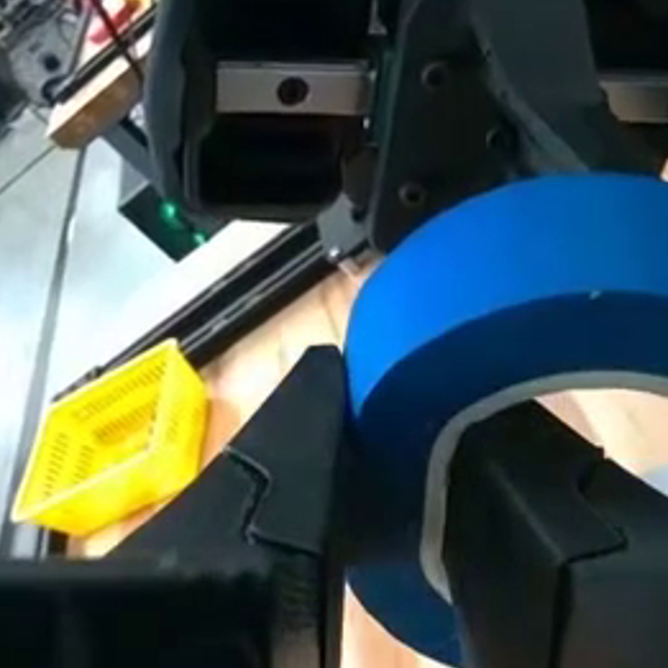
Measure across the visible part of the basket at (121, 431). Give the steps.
Actual size ≈ 16.9 cm
Edges: (14, 505), (205, 397)
Apparent size = sqrt((205 - 14)^2 + (505 - 397)^2) = 219 px
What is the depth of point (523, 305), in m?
0.079
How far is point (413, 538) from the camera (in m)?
0.091
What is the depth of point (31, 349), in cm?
315.6
